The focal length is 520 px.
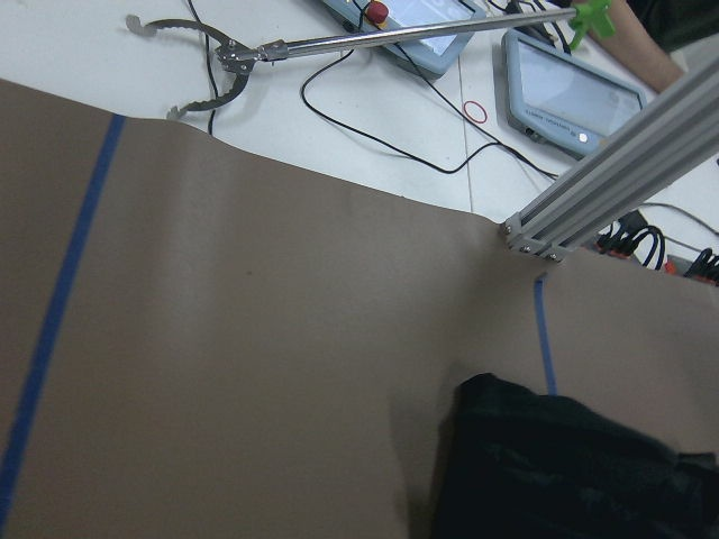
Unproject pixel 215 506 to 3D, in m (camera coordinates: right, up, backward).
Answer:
(-0.089, -0.145, -0.322)

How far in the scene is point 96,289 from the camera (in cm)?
35.4

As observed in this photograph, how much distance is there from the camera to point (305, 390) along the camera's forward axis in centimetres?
37.8

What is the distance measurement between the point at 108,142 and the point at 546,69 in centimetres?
73.1

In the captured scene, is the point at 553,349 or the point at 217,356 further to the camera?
the point at 553,349

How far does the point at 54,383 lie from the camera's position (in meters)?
0.319

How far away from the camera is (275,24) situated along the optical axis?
0.700 meters

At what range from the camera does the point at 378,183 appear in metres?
0.642

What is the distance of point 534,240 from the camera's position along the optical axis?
506mm

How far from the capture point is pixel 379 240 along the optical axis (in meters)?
0.465

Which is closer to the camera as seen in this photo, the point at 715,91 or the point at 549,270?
the point at 715,91

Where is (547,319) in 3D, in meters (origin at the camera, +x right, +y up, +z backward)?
(0.180, -0.045, -0.502)

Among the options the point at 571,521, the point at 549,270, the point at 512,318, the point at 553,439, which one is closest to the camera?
the point at 571,521

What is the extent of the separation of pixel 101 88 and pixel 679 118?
538 millimetres

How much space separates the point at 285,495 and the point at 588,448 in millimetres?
235

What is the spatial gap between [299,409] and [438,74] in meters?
0.588

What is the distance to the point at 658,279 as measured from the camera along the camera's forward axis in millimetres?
600

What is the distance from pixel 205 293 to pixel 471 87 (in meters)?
0.598

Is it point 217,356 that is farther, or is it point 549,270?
point 549,270

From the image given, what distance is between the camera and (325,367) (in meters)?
0.392

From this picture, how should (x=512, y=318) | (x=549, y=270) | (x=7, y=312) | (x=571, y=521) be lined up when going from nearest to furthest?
(x=7, y=312), (x=571, y=521), (x=512, y=318), (x=549, y=270)

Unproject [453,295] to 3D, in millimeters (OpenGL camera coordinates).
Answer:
(84, -21, -470)

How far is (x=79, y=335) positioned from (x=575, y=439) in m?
0.368
